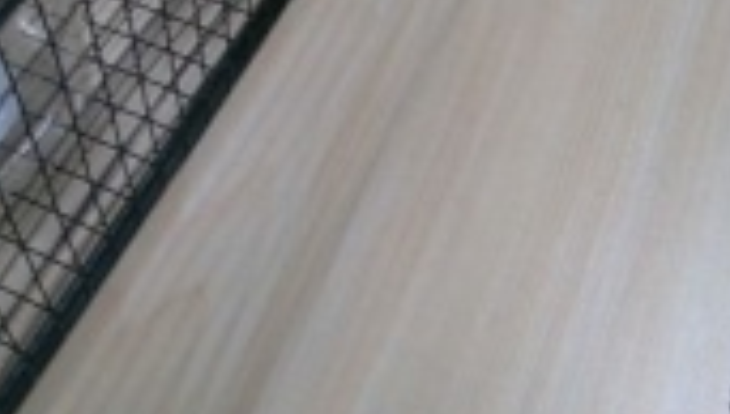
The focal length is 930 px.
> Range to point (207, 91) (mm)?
approximately 274 millimeters
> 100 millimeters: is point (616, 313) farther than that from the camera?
yep
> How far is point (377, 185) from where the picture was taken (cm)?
approximately 26.7 centimeters
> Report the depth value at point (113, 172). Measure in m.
approximately 0.261 meters
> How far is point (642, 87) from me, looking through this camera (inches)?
approximately 11.6 inches
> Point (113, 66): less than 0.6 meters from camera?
yep
